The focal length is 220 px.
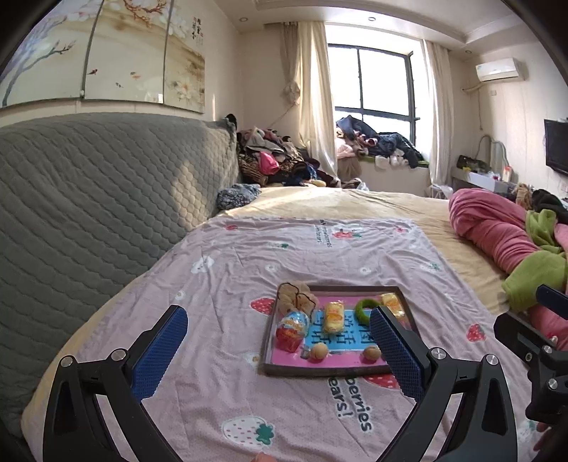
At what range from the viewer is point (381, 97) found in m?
2.642

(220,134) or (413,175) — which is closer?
(220,134)

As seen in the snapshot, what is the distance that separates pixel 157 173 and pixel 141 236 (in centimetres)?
27.9

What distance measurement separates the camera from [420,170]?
243.4cm

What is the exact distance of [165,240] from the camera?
2.646 feet

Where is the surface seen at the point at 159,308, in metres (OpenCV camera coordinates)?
(-0.300, 0.160, 0.469)

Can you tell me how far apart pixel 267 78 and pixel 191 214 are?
2.308 m

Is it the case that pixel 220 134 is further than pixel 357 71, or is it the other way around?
pixel 357 71

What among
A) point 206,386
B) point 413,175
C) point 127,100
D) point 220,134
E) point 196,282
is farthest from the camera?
point 413,175

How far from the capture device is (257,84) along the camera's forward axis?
2.254 m

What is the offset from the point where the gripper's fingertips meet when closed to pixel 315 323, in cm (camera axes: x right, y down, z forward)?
(7.5, 13.8, 31.7)

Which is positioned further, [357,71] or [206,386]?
[357,71]

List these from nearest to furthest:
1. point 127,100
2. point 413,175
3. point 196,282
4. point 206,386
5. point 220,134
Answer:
point 206,386
point 196,282
point 127,100
point 220,134
point 413,175

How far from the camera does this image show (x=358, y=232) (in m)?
0.855

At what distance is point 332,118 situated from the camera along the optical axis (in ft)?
7.371

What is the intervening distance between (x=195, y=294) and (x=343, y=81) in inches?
140.80

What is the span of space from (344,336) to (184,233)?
32.26 inches

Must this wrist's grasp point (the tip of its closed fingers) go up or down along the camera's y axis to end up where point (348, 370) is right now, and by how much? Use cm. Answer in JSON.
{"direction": "down", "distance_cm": 18.2}

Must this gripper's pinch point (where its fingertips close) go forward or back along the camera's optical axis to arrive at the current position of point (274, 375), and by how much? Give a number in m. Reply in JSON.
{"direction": "forward", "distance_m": 0.208}

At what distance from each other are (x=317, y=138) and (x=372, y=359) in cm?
246.0

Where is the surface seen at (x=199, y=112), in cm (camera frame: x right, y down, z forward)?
(-65.1, -105.4, 145.0)

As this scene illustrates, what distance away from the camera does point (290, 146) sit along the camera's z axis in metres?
2.012

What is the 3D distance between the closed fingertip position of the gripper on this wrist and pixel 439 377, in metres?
0.098

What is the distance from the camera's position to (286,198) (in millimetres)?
1390

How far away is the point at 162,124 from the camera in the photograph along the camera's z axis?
822 mm

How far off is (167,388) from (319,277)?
448 mm

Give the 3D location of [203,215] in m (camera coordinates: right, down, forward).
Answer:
(-0.413, -0.149, 1.120)
